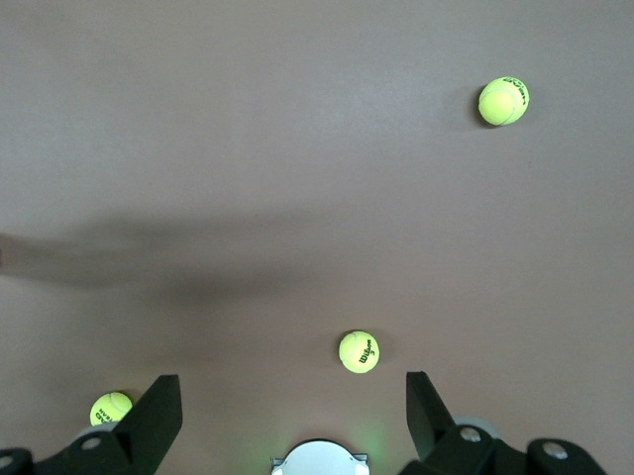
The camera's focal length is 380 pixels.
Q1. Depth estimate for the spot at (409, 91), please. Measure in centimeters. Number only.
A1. 58.0

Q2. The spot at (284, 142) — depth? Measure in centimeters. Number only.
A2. 60.1

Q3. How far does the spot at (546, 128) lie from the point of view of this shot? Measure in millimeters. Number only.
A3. 587

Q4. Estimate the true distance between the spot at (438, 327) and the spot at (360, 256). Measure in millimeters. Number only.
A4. 189

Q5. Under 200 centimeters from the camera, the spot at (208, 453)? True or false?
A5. True

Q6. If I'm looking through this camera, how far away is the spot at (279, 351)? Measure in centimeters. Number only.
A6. 68.5

